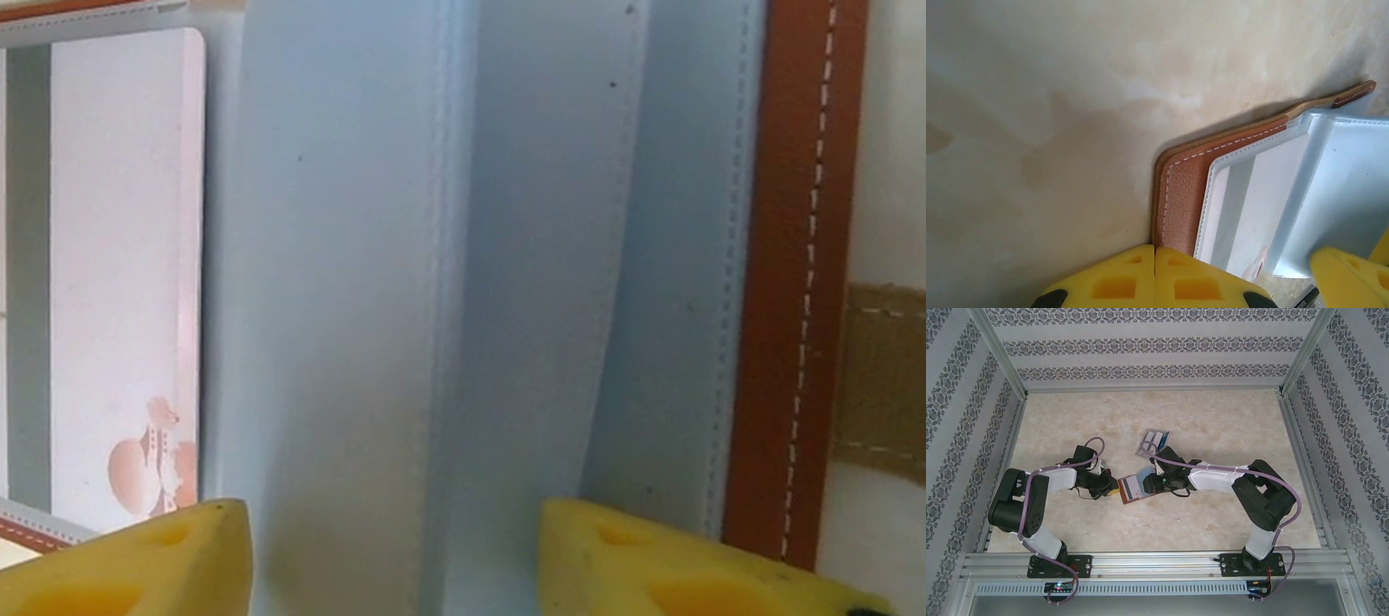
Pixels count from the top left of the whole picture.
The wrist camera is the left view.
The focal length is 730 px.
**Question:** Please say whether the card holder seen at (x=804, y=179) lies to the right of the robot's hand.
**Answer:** Yes.

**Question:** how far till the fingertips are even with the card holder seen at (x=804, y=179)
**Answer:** About 1.1 centimetres.

